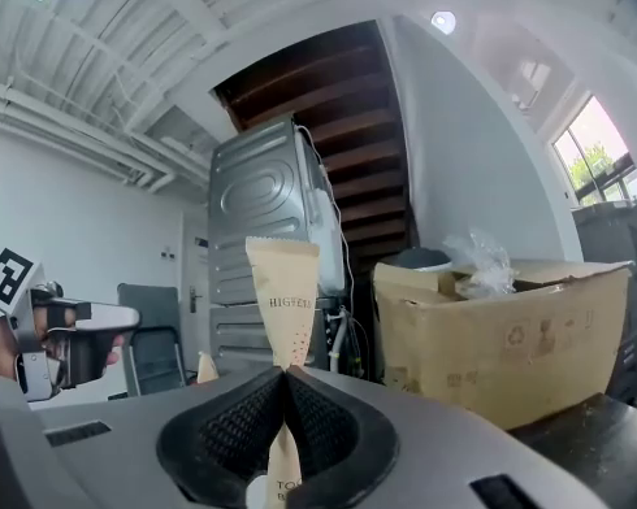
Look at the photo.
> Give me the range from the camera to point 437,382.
0.27 m
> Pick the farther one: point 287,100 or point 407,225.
point 407,225
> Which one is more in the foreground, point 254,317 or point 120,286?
point 254,317
